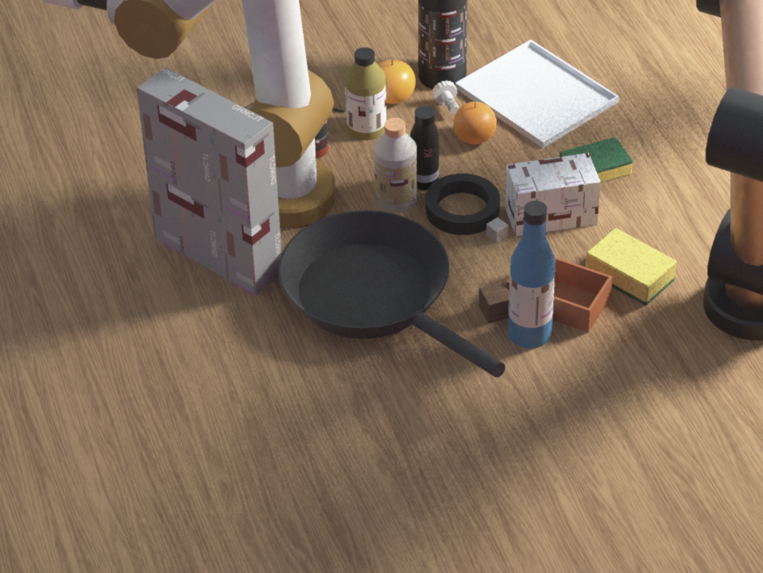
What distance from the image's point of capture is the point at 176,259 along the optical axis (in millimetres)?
3008

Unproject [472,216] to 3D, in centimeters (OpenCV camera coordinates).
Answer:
(13.2, -10.1, 302.8)

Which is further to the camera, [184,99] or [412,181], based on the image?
[412,181]

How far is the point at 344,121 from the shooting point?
322.7 centimetres

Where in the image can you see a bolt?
(446, 95)

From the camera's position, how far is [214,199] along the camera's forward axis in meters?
2.879

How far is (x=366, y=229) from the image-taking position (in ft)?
9.889

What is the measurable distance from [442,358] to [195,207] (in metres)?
0.408

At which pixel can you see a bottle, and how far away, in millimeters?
(366, 96), 3134 millimeters

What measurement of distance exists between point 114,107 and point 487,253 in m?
0.665

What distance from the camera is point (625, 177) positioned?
10.243ft

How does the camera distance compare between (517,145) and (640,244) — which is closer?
(640,244)

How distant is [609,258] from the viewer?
293.9 cm

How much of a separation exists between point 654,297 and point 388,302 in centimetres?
37.4

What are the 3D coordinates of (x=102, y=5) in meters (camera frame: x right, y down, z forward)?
(-0.397, -0.398, 2.965)

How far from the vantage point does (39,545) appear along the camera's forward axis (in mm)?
2632

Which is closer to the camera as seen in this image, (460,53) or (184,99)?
(184,99)

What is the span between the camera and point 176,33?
2.894m

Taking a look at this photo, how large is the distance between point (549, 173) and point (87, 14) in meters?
0.890
